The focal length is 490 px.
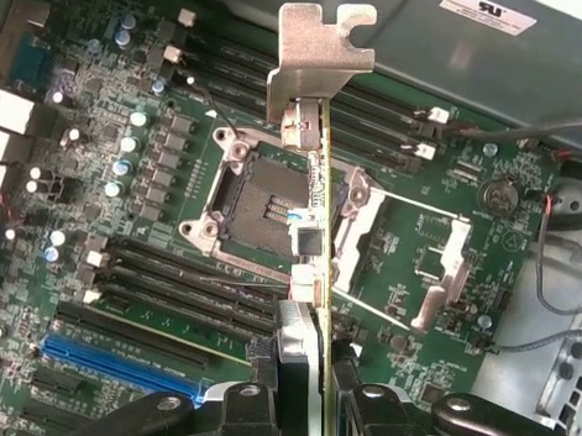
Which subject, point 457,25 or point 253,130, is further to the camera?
point 253,130

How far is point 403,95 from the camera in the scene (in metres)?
0.27

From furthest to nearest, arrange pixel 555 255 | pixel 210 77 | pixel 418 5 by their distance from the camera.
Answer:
pixel 555 255 > pixel 210 77 > pixel 418 5

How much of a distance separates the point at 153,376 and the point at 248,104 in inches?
6.42

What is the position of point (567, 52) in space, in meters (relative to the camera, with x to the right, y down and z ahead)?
(0.099, -0.060, 0.176)

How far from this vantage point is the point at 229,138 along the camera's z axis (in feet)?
0.88

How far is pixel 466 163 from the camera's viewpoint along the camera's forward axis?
281 millimetres

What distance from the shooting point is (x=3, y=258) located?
0.883 ft

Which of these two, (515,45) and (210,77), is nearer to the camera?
(515,45)

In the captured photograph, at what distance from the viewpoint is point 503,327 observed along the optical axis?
0.980 ft

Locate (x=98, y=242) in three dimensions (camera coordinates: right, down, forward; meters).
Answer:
(-0.103, 0.013, 0.256)

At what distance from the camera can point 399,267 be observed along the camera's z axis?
28.4 cm

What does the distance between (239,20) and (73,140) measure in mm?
113

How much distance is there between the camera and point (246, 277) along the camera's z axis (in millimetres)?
277

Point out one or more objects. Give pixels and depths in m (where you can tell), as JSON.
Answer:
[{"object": "gpu", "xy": [316, 230]}, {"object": "motherboard", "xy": [127, 193], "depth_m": 0.270}, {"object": "silver bracket", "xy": [319, 56]}]

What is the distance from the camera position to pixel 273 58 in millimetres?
268

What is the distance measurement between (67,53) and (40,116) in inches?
1.64

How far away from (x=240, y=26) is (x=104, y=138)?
0.322 ft
